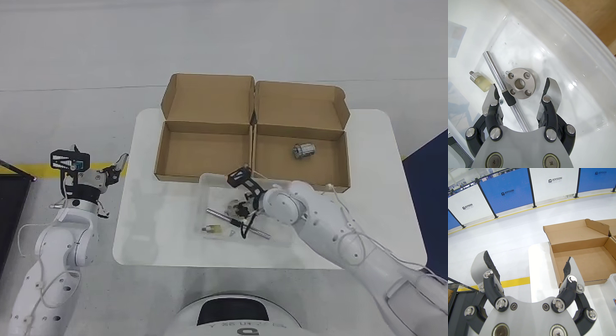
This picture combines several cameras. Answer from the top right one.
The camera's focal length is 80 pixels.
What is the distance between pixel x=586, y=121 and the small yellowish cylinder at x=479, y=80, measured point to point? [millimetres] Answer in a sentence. A string stretched from pixel x=586, y=121 to the small yellowish cylinder at x=479, y=80 would measure 233 millimetres.
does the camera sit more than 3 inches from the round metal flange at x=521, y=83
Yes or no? yes
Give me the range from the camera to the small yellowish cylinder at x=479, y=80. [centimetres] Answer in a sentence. The camera sees the small yellowish cylinder at x=479, y=80 at a depth of 16.1 centimetres.
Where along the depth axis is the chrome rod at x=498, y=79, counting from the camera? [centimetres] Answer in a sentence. The estimated depth of the chrome rod at x=498, y=79 from the camera is 15.8 centimetres.
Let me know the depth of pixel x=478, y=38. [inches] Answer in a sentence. From the viewpoint of this photo, pixel x=478, y=38 is 6.0 inches away.
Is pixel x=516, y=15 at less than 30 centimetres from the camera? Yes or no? yes
